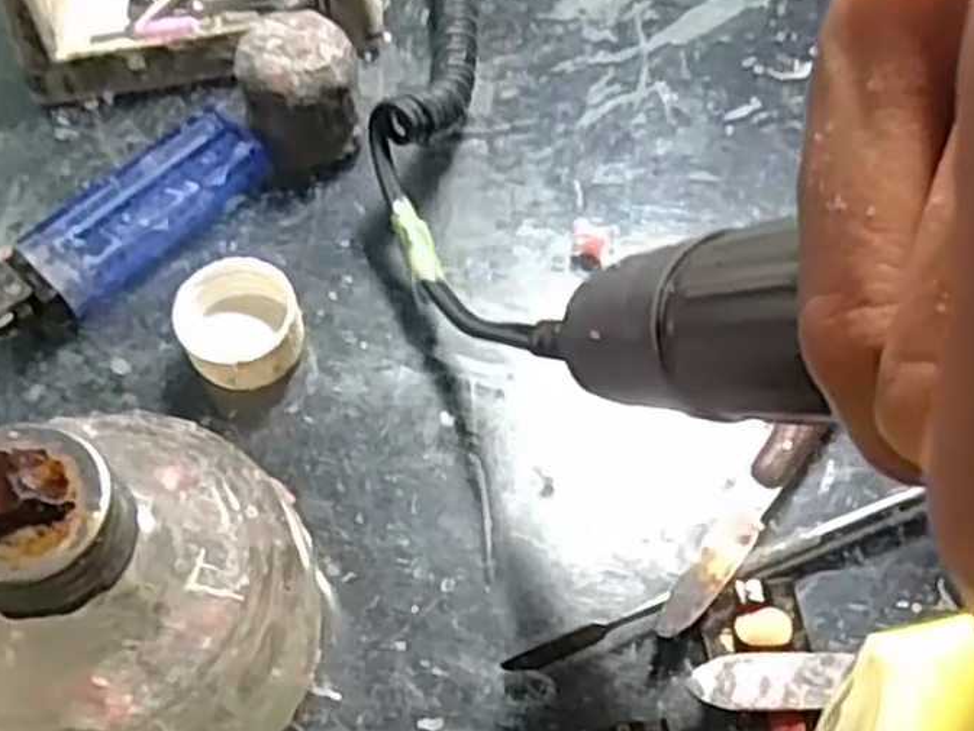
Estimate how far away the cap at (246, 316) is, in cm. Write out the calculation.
Edge pixels: (237, 256), (237, 392)
Actual size ≈ 3.3 cm
Size in the image = 392 - 256 = 136 px
Focal length ≈ 1070 px
Depth = focal length * actual size / size in the image = 1070 * 3.3 / 136 = 26.0 cm
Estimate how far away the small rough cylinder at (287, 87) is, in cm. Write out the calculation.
Edge pixels: (300, 11), (300, 185)
Actual size ≈ 4.5 cm
Size in the image = 185 - 11 = 174 px
Depth = focal length * actual size / size in the image = 1070 * 4.5 / 174 = 27.7 cm
